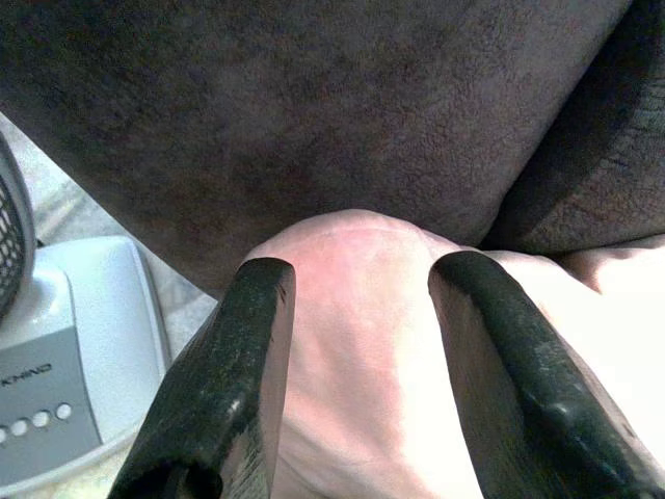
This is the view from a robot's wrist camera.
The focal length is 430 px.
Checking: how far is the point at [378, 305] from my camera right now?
16.5 centimeters
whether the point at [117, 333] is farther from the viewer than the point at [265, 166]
yes
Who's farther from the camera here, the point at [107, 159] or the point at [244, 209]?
the point at [244, 209]
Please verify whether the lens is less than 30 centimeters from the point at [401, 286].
yes
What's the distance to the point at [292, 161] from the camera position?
16.5 centimeters
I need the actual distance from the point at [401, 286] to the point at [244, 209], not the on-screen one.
7.4 centimeters
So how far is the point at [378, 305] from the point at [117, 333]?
35.8 centimeters
